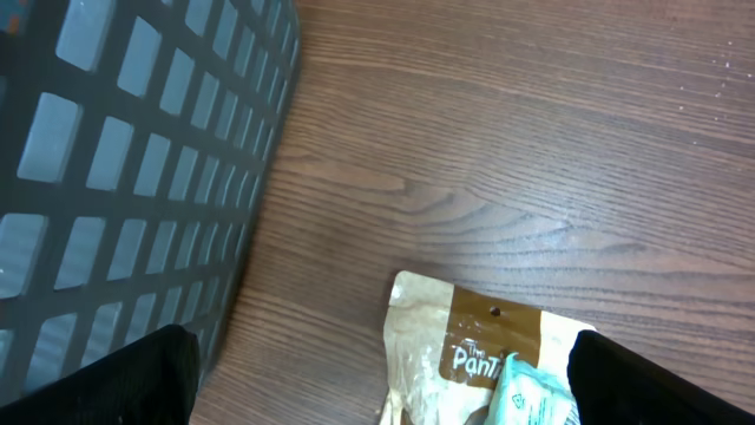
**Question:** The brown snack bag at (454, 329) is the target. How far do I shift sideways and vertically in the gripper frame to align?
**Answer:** right 5.4 centimetres, down 12.0 centimetres

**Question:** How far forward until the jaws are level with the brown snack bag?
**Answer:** around 13.6 centimetres

